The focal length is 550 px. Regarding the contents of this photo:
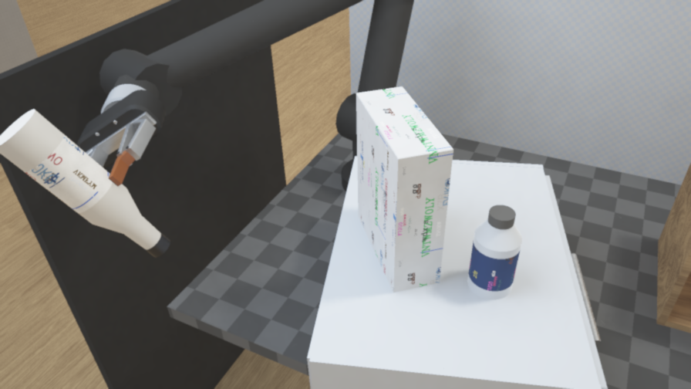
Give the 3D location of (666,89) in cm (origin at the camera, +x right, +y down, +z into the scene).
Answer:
(61.0, -20.0, 104.0)

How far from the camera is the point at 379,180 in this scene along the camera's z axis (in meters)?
0.663

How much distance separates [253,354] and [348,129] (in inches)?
37.06

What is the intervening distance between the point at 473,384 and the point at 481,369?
19 mm

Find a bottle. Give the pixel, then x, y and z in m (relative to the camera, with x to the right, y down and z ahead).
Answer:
(494,254), at (0.173, 0.069, 0.634)

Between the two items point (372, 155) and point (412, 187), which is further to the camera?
point (372, 155)

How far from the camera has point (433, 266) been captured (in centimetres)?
68.2

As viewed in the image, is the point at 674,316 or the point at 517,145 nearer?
the point at 674,316

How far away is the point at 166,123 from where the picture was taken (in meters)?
1.153

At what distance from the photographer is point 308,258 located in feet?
3.209

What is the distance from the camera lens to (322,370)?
618 mm

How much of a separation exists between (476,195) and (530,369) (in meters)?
0.317

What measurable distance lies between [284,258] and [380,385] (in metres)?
0.404

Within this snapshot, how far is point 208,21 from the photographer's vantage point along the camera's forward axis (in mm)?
1190

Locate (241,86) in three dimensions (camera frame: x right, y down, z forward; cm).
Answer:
(-25.7, -26.7, 135.9)

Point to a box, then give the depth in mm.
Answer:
[402,186], 594 mm

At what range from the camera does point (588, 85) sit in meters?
1.101

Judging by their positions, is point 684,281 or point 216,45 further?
point 216,45

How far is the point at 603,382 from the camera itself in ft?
1.944
